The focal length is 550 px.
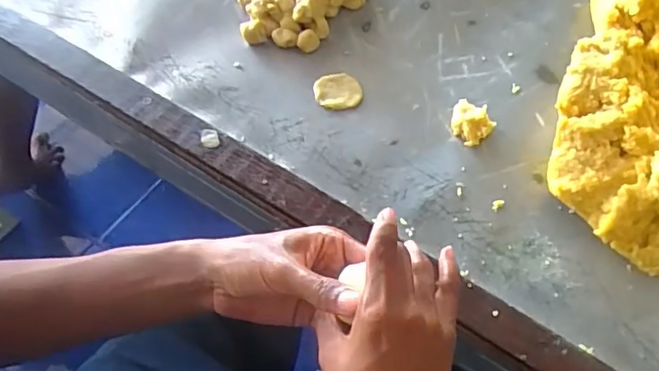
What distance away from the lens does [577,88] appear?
0.469 metres

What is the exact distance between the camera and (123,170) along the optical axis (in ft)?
4.493

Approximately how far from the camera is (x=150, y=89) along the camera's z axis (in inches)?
22.44

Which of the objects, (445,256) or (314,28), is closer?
(445,256)

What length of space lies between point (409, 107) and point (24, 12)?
1.401 feet

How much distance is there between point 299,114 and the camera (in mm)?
544

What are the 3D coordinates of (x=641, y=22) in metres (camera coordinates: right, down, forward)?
(0.303, -0.159, 0.509)

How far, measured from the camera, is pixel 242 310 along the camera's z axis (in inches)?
15.63

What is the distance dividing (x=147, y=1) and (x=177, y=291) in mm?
382

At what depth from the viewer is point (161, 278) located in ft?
1.297

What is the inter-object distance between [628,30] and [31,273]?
556 mm

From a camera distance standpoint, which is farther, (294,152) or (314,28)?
(314,28)

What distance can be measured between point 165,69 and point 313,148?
0.183 meters

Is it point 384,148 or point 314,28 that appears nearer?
point 384,148

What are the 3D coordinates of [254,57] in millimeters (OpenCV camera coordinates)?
(-76, -134, 594)

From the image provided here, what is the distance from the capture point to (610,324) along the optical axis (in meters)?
0.424

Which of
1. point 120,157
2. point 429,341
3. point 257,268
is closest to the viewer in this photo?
point 429,341

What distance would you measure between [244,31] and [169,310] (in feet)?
1.047

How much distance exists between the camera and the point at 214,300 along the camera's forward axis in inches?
15.34

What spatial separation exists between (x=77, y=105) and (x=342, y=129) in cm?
29.2

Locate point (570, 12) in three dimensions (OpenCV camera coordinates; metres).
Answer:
(0.267, -0.192, 0.589)

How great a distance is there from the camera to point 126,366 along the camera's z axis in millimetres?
521

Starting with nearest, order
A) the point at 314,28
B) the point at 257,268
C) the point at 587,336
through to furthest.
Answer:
the point at 257,268 → the point at 587,336 → the point at 314,28
